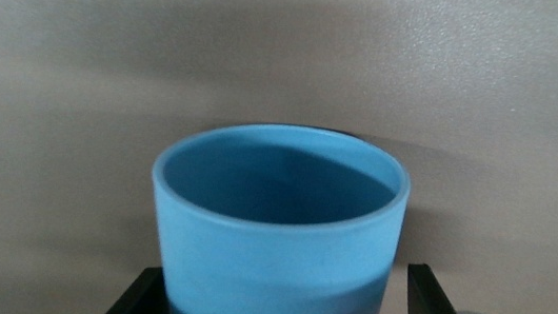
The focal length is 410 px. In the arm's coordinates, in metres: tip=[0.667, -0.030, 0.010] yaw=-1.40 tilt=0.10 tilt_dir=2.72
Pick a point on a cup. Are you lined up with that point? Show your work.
Cup: pixel (281, 216)
Going straight down, the gripper lands at: (288, 272)
Gap right in the image ≈ -0.003 m
Gap up in the image ≈ 0.021 m
Image right, in the arm's axes = (cos(yaw), sin(yaw)) = (cos(-1.40), sin(-1.40)) = (0.170, -0.985)
Image up, in the arm's axes = (-sin(yaw), cos(yaw)) = (0.985, 0.170)
Move = gap right * image right + gap up * image up = -0.003 * (0.170, -0.985) + 0.021 * (0.985, 0.170) = (0.020, 0.007) m
New position = tip + move = (0.667, -0.030) + (0.020, 0.007) = (0.687, -0.023) m
Length of the move = sqrt(0.020^2 + 0.007^2) = 0.021 m
Lined up (within 0.02 m)? 0.021 >= 0.02, so no
